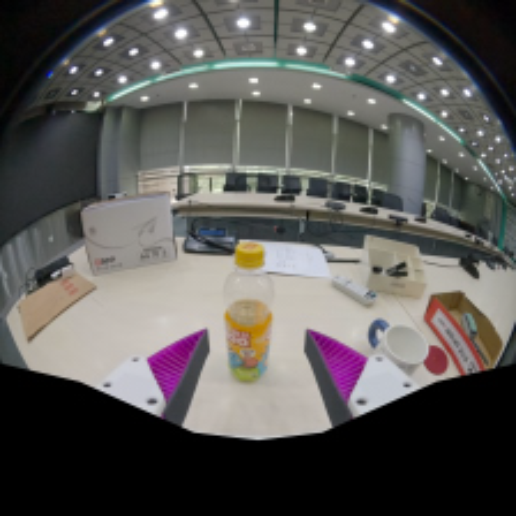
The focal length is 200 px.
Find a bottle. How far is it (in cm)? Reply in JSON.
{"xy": [247, 291], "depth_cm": 20.4}
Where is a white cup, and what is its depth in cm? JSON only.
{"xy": [404, 346], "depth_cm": 26.2}
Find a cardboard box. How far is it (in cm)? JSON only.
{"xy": [127, 231], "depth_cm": 51.8}
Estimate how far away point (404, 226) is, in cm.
173.2
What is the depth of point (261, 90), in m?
3.37
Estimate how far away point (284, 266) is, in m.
0.63
